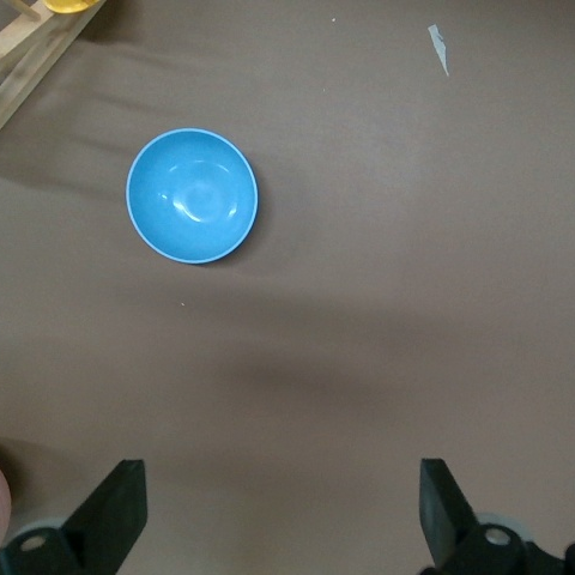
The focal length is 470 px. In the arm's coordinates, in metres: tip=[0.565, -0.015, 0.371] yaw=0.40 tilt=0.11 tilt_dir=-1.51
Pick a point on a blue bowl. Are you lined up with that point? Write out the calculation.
Blue bowl: at (192, 195)
Where the gripper would land: (317, 283)
Offset right in the image ≈ -0.135 m
Offset up in the image ≈ 0.101 m
Image right, in the arm's axes = (cos(yaw), sin(yaw)) = (cos(0.40), sin(0.40)) = (0.921, 0.389)
Image up, in the arm's axes = (-sin(yaw), cos(yaw)) = (-0.389, 0.921)
Move = offset right × image right + offset up × image up = -0.135 × (0.921, 0.389) + 0.101 × (-0.389, 0.921) = (-0.164, 0.041) m
Goal = tip + move = (0.565, -0.015) + (-0.164, 0.041) = (0.401, 0.026) m
Length of the move = √((-0.164)² + 0.041²) = 0.169 m
Lined up (within 0.02 m)? 0.169 ≥ 0.02, so no
